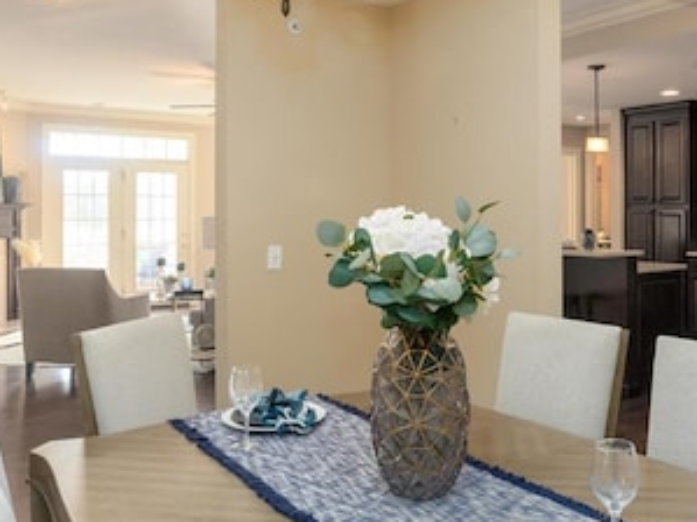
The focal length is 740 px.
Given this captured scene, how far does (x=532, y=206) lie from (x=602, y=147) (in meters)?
4.37

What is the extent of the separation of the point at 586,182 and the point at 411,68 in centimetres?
645

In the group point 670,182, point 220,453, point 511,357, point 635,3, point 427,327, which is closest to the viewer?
point 427,327

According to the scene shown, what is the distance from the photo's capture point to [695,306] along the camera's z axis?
641 centimetres

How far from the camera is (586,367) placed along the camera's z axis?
1.93 metres

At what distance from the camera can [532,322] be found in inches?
84.2

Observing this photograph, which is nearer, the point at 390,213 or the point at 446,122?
the point at 390,213

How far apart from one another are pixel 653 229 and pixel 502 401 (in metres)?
5.81

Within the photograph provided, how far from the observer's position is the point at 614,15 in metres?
4.61

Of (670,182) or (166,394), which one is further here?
(670,182)

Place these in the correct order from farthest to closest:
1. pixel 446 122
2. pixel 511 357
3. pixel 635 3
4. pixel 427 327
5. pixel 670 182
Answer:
pixel 670 182 > pixel 635 3 > pixel 446 122 > pixel 511 357 > pixel 427 327

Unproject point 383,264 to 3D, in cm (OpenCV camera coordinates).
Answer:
(7, 0, 137)

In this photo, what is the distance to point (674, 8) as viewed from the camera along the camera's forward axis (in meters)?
4.29

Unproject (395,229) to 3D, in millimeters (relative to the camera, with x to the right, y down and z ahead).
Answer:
(93, -60, 1379)

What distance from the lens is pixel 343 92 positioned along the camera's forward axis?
381 cm

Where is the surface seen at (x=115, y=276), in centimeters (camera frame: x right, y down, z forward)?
(-282, 17, 972)

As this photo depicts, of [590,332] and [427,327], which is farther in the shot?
[590,332]

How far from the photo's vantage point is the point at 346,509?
1.40 m

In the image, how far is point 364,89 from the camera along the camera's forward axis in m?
3.87

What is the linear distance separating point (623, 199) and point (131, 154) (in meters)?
6.19

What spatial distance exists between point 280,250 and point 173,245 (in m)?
6.88

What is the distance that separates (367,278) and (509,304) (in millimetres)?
1878

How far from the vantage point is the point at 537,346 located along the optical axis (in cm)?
209
